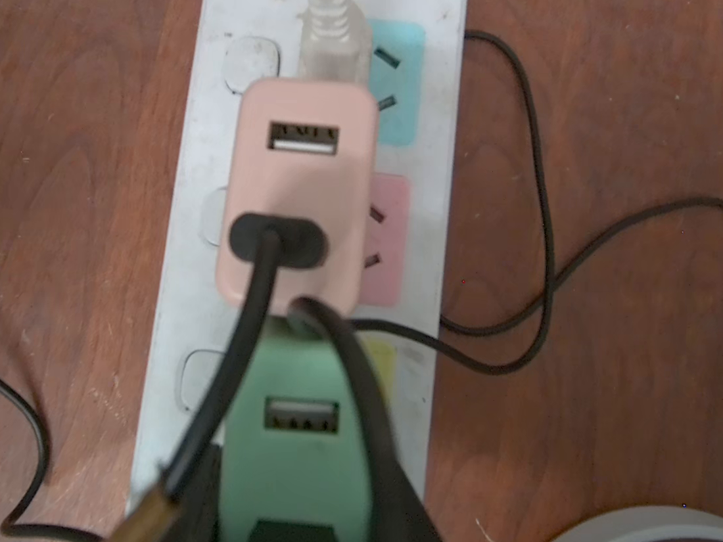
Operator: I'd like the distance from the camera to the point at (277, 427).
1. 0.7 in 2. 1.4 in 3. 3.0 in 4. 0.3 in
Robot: 3
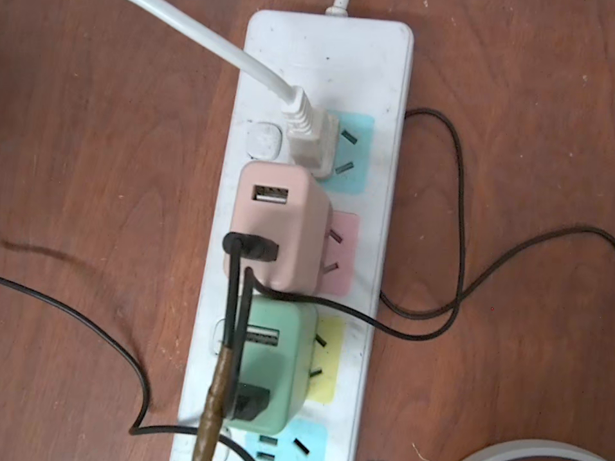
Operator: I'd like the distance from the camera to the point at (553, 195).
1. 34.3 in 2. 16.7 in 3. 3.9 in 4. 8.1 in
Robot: 4
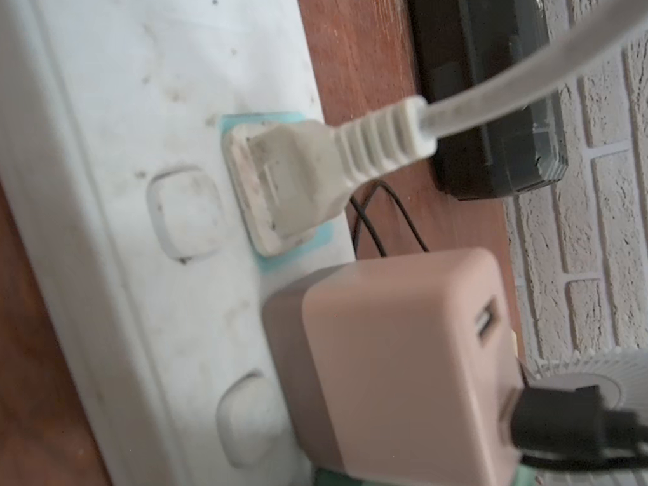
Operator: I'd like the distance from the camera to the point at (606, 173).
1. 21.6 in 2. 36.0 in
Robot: 1
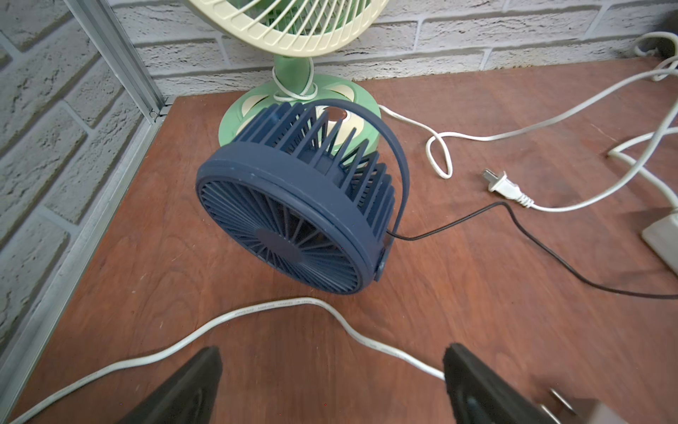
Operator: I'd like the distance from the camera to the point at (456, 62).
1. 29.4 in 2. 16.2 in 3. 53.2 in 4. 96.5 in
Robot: 2
